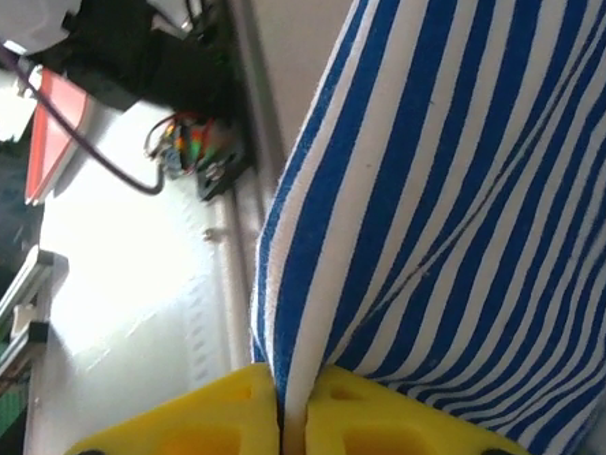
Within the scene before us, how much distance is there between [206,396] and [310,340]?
0.057ft

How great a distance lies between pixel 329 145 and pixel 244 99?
13.72 inches

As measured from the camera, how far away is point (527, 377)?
0.457 feet

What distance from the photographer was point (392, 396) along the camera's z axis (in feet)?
0.26

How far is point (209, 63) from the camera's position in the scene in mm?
418

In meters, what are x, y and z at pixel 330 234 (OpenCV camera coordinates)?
(0.004, 0.001, 0.080)

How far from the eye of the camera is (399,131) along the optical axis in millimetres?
82

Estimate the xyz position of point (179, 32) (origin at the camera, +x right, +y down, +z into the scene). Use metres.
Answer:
(-0.107, -0.170, 0.452)

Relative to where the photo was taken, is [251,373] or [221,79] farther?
[221,79]

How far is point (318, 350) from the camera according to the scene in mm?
79

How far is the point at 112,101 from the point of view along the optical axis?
15.67 inches

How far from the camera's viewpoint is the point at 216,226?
0.41m

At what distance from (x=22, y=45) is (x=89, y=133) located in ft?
1.53

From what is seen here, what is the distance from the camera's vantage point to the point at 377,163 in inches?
3.20

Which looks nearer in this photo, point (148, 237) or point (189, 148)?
point (189, 148)

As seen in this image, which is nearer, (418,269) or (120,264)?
(418,269)

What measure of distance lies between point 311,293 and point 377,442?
22mm

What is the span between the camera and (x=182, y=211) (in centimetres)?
46.6

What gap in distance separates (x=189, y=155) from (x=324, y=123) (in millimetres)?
391

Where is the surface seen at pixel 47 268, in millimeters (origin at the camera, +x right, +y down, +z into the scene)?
(-384, 61, 795)

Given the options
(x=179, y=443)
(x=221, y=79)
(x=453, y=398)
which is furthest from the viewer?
(x=221, y=79)

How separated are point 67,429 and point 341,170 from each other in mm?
619

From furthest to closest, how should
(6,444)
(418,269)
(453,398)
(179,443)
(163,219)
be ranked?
(6,444), (163,219), (453,398), (418,269), (179,443)
